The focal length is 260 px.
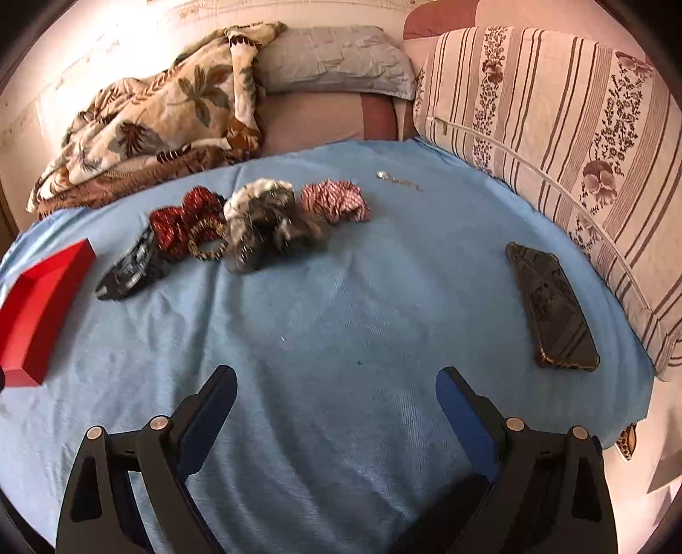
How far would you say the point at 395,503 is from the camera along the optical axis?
0.107m

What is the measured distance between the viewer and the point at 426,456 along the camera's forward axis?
4.93 inches

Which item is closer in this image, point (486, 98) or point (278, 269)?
point (278, 269)

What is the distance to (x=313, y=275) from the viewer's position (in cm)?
23.3

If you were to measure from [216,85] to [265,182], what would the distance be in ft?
1.256

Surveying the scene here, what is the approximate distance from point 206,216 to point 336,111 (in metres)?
0.448

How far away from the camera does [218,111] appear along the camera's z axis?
1.385ft

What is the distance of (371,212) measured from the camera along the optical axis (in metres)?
0.308

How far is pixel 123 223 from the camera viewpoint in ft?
1.116

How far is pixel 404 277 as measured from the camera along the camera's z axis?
228mm

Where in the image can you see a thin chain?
(399, 181)

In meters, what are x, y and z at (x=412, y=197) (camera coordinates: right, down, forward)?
(0.108, -0.139, 0.342)

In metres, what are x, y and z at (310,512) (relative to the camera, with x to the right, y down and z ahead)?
(-0.014, 0.117, 0.105)

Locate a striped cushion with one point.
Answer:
(554, 119)

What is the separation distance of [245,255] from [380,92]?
1.857ft

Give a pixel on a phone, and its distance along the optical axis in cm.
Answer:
(550, 305), 18.6 cm

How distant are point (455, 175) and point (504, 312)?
1.080 ft

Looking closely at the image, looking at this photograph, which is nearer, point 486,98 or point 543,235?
point 543,235

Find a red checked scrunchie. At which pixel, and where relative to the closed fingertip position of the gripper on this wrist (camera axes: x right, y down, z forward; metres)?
(335,201), offset (-0.002, -0.139, 0.147)

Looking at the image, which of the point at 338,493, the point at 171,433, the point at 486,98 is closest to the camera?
the point at 171,433

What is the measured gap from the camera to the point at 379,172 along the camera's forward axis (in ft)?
1.271
